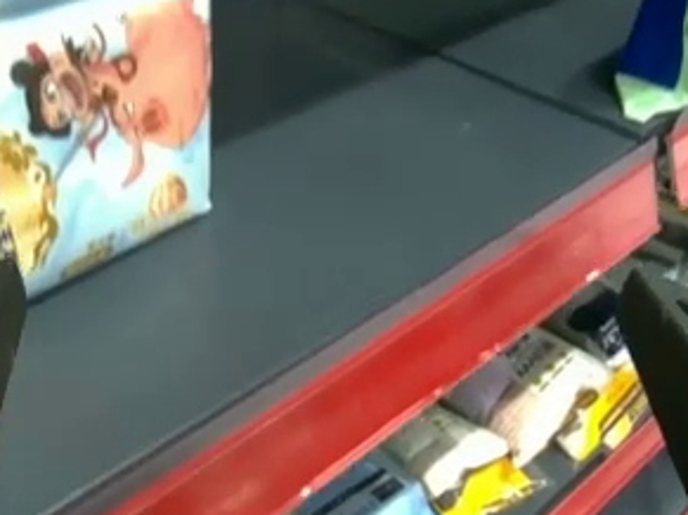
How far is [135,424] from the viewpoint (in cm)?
25.3

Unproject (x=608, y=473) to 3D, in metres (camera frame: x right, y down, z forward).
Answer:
(0.258, 0.214, 0.771)

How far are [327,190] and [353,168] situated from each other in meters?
0.024

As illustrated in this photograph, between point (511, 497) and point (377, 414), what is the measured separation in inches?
18.48

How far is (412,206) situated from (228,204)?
0.278 ft

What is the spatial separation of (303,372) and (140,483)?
0.233 feet

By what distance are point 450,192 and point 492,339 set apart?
0.073 metres

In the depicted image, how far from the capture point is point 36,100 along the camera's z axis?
256mm

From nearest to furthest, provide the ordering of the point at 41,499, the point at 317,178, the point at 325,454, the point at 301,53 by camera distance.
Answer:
1. the point at 41,499
2. the point at 325,454
3. the point at 317,178
4. the point at 301,53

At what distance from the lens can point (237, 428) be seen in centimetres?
26.1

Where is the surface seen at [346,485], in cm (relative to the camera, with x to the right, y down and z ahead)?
(0.2, 20.2, 67.2)

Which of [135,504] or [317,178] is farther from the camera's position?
[317,178]

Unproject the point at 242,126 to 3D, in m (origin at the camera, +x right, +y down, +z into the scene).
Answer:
(-0.055, -0.069, 0.422)

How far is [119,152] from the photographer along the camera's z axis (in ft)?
0.955

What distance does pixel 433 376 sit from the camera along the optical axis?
32.7 centimetres

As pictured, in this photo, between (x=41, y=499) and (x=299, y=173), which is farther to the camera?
(x=299, y=173)

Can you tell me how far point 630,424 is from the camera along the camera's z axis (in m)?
0.780

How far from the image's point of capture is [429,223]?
353mm

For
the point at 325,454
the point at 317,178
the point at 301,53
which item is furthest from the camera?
the point at 301,53

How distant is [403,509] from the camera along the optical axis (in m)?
0.665

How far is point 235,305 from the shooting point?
30.3 centimetres

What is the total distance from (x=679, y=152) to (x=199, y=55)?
0.270 metres

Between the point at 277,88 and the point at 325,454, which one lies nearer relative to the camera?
the point at 325,454
